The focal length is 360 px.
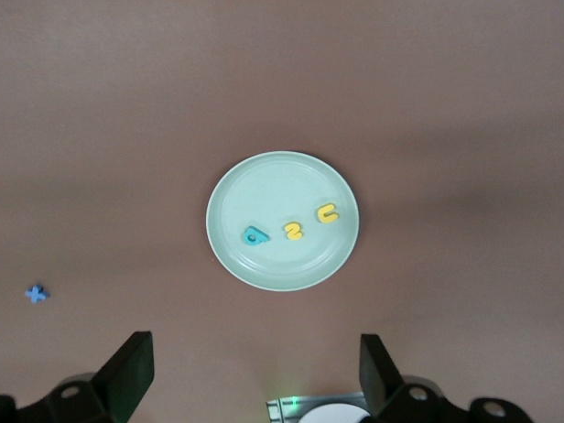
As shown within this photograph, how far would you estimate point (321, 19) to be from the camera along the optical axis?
1.292 ft

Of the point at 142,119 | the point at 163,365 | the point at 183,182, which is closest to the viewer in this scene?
the point at 142,119

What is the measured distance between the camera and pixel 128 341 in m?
0.136

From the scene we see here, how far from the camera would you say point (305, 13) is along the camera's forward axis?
1.285ft

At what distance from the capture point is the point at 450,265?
508 millimetres

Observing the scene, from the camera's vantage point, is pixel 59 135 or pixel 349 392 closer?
pixel 59 135

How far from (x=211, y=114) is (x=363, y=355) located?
0.365 metres

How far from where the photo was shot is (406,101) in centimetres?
42.5

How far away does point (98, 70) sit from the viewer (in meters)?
0.418

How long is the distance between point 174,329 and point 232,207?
0.767ft

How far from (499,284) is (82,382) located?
56.3 cm

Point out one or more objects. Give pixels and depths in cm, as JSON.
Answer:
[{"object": "green plate", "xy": [263, 189], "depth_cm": 46.6}]

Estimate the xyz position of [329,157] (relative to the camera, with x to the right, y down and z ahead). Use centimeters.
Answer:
(6.0, -6.8, 45.3)

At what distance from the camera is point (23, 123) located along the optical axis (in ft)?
1.452

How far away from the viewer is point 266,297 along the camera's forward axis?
0.534 m

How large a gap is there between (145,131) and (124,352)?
367 millimetres

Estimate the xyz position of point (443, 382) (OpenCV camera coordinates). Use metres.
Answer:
(0.274, 0.289, 0.592)

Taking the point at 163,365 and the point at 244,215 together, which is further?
the point at 163,365
